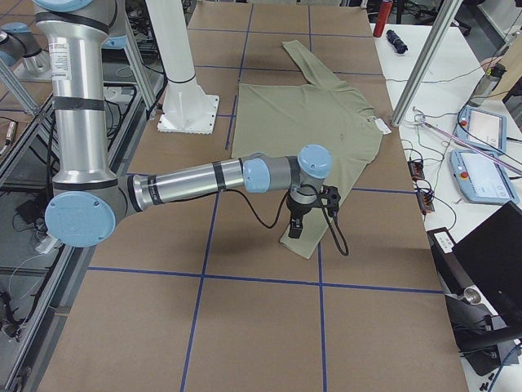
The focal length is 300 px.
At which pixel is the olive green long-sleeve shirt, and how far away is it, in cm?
(328, 111), 150.0 cm
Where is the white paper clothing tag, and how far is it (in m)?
(381, 124), 1.440 m
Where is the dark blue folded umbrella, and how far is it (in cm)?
(393, 37), 203.9 cm
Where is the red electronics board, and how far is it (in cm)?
(415, 167), 137.6 cm
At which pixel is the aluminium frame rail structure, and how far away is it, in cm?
(39, 279), 172.9 cm
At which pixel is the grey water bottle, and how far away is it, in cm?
(493, 74), 155.6 cm
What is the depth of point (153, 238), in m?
1.097
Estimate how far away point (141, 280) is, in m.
1.009
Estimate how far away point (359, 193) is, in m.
1.217
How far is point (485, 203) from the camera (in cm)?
130.7
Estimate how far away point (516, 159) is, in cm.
145.8
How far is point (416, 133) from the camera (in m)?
1.561
